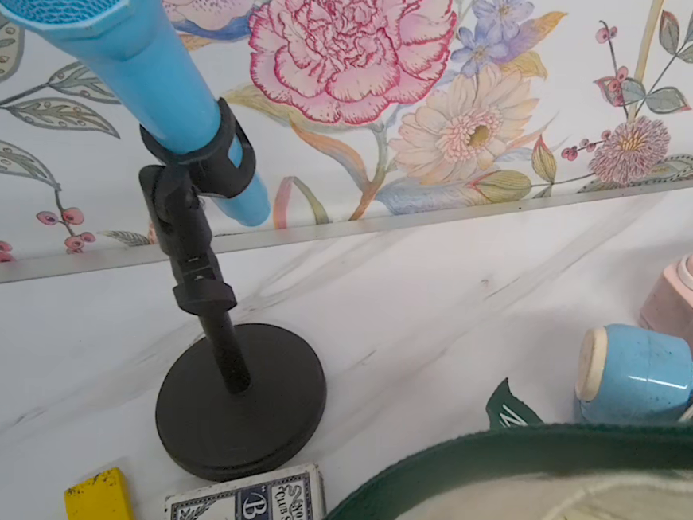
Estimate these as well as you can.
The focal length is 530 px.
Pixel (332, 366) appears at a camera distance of 16 in.
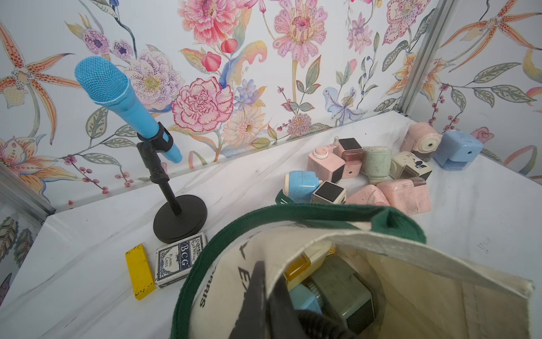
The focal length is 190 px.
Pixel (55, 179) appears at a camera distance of 18 in.
